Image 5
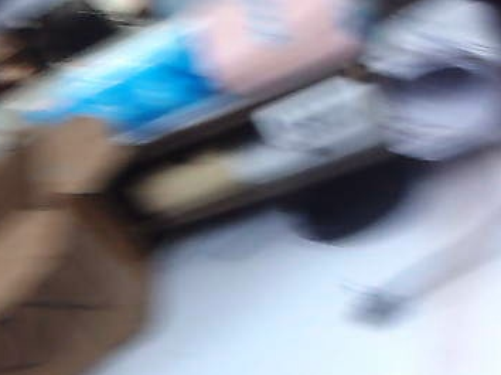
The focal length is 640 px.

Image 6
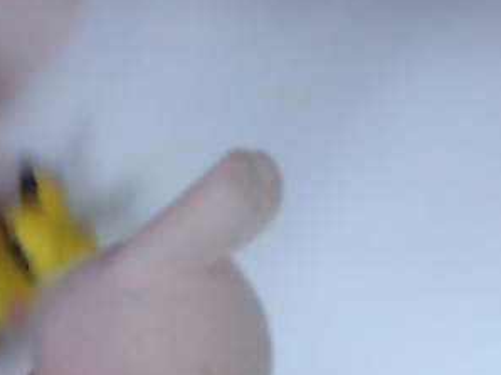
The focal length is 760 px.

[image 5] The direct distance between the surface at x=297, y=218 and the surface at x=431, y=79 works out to 5.6 inches.
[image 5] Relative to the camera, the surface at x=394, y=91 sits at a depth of 18.2 inches.
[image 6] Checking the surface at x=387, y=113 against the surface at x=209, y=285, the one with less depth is the surface at x=209, y=285.
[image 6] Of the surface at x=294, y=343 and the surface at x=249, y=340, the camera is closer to the surface at x=249, y=340.
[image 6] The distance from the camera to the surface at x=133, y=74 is 10.3 inches.
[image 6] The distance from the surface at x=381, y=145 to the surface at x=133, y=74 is 3.4 inches.
